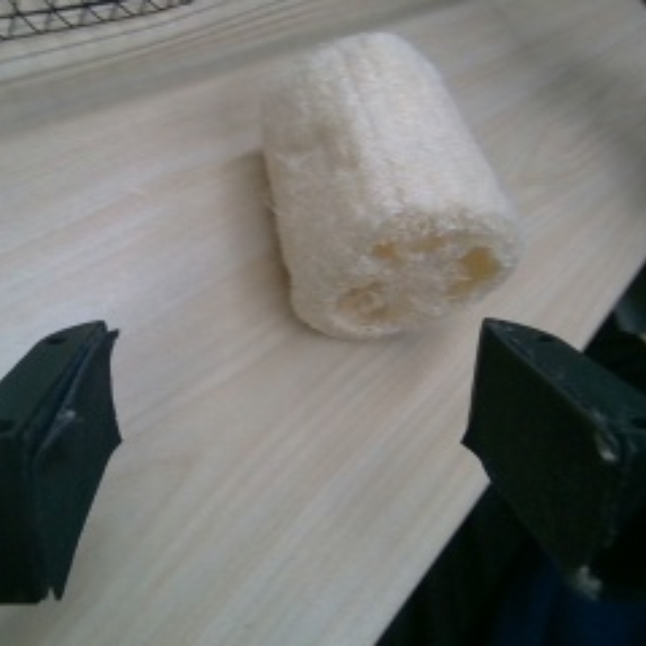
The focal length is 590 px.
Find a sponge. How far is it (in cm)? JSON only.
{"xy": [397, 222], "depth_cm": 14.2}
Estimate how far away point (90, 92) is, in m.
0.197
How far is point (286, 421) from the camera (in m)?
0.175
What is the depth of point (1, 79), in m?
0.184
